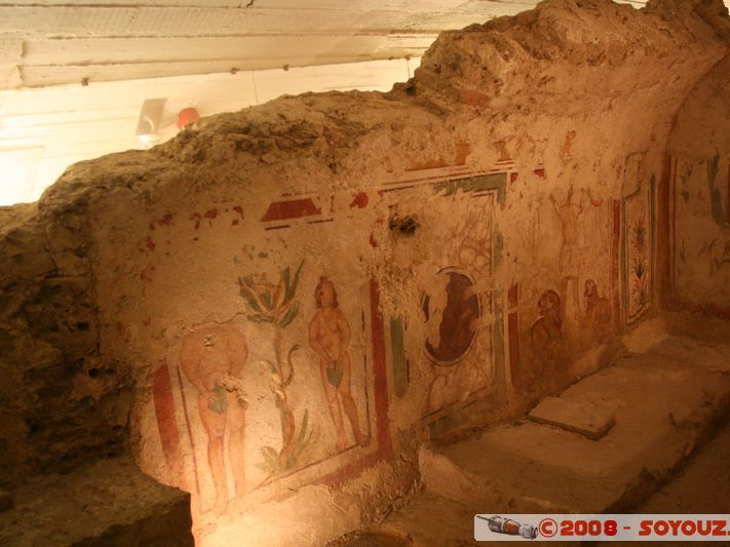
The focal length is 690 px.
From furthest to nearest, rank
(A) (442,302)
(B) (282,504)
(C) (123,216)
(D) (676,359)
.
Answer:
(D) (676,359) > (A) (442,302) > (B) (282,504) > (C) (123,216)

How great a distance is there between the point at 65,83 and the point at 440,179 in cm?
211

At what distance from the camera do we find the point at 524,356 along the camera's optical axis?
11.7ft

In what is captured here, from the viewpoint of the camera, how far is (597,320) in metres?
4.06

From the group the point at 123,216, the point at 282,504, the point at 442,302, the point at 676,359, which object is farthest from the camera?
the point at 676,359

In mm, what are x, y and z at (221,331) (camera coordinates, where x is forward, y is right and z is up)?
(2444, -510, -208)

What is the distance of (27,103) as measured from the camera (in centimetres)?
369

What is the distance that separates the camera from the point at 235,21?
331 cm

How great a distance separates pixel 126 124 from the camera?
4.40 m

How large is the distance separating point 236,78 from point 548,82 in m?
1.99

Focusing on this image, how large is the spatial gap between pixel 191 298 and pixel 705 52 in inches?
133

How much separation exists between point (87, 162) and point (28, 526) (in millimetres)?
1170

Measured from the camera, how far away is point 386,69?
5154 millimetres

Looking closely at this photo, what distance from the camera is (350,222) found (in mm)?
2755

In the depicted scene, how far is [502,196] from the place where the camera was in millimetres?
3336

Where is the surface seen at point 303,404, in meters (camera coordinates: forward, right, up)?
(2.67, -0.24, -0.51)

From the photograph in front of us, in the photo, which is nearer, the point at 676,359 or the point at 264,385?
the point at 264,385

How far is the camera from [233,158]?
7.95 ft

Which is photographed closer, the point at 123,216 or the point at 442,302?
the point at 123,216

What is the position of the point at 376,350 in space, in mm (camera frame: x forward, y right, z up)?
(2884, 48, -324)

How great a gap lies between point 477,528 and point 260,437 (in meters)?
0.96

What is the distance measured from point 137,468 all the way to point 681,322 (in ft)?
12.5
